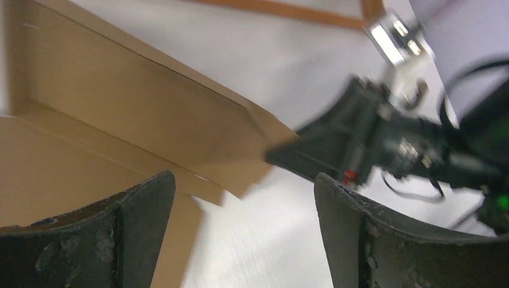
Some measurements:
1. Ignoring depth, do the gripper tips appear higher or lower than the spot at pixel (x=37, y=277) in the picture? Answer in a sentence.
The gripper tips are higher in the picture.
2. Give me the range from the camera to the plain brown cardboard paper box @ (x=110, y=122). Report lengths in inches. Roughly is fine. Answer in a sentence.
The plain brown cardboard paper box @ (x=110, y=122) sits 11 inches from the camera.
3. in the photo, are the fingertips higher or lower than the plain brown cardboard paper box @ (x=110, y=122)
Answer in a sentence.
In the photo, the fingertips appear lower than the plain brown cardboard paper box @ (x=110, y=122).
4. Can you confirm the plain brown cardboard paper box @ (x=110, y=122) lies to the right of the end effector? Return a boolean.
False
